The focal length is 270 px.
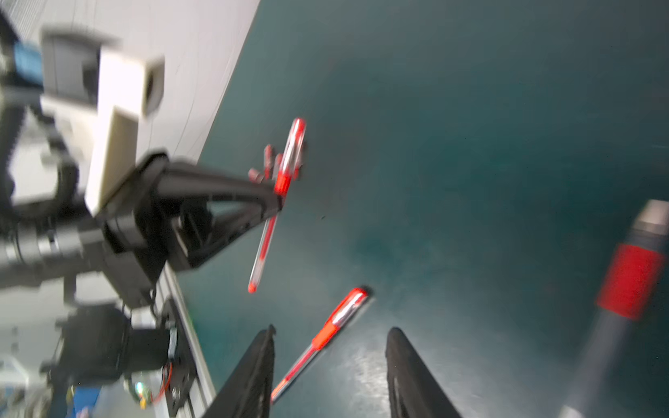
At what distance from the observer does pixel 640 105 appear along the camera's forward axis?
0.479 feet

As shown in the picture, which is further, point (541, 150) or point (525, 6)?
point (525, 6)

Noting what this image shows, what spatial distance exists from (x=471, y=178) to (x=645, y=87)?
9.3cm

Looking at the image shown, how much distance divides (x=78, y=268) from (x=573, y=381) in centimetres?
28.6

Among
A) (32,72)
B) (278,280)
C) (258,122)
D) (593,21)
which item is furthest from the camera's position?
(258,122)

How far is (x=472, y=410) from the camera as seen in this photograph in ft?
0.537

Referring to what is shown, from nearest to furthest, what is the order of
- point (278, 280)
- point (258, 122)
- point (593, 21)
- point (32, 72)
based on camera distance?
point (32, 72) → point (593, 21) → point (278, 280) → point (258, 122)

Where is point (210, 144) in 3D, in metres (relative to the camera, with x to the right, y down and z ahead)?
(-0.290, -0.142, 0.619)

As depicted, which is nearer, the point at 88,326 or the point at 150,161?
the point at 150,161

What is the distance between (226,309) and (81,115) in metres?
0.294

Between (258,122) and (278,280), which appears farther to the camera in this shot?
(258,122)

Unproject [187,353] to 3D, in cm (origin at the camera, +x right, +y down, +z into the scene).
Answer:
(-21.4, 19.5, 40.1)

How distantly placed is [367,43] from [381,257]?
0.771 feet

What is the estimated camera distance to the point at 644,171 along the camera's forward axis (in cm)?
13.9

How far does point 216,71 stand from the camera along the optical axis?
2.135 ft

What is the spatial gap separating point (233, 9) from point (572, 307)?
0.807 meters

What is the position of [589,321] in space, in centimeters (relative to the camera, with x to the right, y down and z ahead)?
(12.3, 5.1, 14.1)

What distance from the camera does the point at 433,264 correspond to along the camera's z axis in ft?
0.651

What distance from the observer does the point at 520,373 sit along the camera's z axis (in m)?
0.153

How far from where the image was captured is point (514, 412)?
0.152 m

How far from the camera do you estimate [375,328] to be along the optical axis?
216 mm

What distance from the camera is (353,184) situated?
10.68 inches

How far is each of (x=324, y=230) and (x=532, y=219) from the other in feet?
0.568
